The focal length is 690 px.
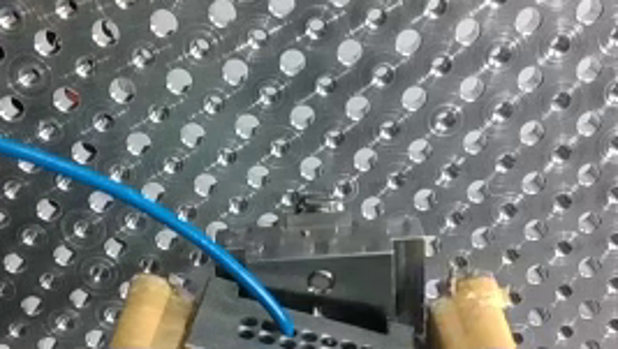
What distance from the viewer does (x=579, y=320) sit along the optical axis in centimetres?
28.3

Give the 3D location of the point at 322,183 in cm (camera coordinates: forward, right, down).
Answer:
(25.7, 0.5, 0.3)

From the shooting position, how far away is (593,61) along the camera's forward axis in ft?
0.80

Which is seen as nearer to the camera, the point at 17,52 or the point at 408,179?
the point at 17,52

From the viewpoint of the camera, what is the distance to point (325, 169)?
0.26 metres

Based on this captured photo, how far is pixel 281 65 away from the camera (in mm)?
241

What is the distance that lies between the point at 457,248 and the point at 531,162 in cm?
4.3

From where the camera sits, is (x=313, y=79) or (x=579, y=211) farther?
(x=579, y=211)

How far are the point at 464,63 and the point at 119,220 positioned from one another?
0.453 ft

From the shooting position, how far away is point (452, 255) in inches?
10.63

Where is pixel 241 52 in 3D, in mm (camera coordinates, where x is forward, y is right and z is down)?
(239, -23, -42)

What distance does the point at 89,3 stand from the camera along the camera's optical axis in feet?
0.76

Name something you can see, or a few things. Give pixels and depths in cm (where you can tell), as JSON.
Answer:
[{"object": "metal holder", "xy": [350, 271], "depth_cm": 13.2}, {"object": "grey connector", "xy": [311, 340]}, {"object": "blue cable", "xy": [45, 165]}]

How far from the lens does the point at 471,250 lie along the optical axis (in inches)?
10.62

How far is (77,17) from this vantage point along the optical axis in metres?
0.23

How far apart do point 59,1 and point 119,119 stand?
43 mm

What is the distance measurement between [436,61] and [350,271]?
0.423 ft

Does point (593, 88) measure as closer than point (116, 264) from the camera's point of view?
Yes
